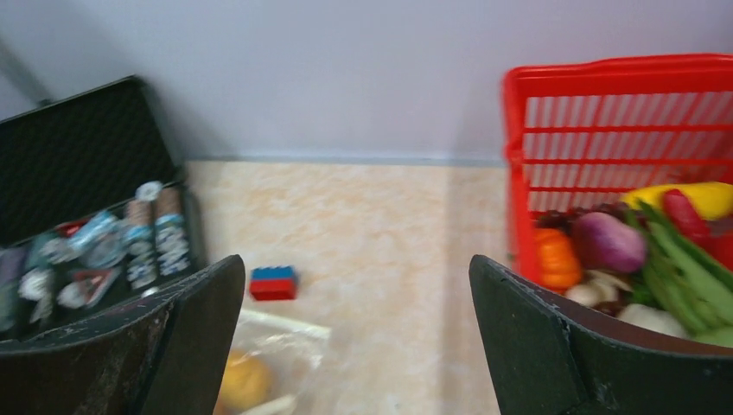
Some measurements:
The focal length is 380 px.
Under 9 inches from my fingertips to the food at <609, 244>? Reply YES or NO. NO.
